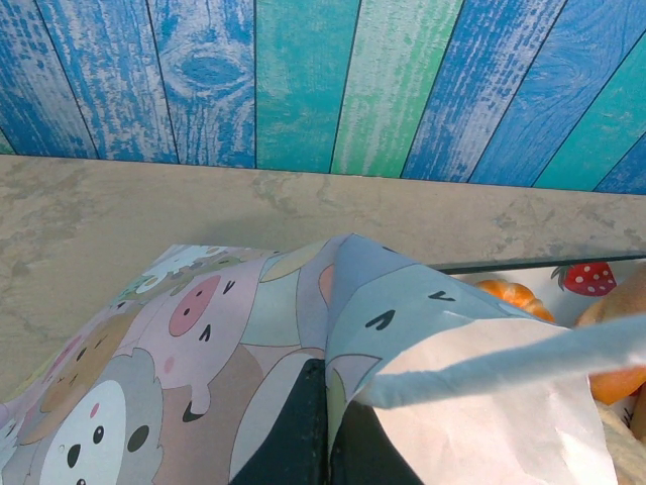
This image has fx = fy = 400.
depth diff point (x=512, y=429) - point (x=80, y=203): -298 millimetres
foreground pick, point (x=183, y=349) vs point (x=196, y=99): Point (x=183, y=349)
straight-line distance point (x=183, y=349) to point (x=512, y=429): 120 millimetres
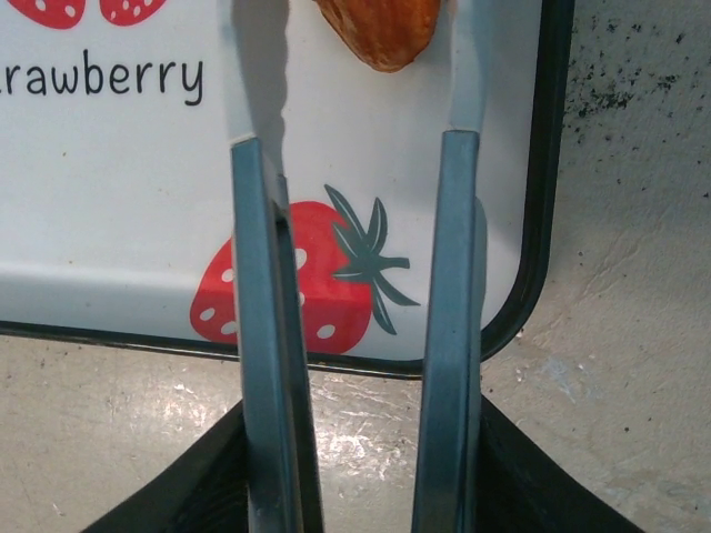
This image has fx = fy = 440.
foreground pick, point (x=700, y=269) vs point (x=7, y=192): Point (x=700, y=269)
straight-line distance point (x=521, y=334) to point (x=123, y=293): 160 millimetres
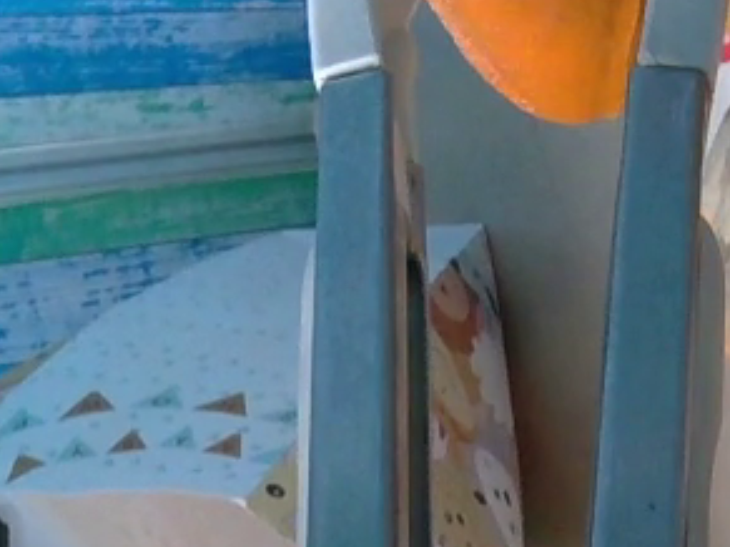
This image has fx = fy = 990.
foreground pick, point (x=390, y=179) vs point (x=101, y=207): Point (x=390, y=179)
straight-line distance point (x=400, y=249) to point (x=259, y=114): 763 millimetres
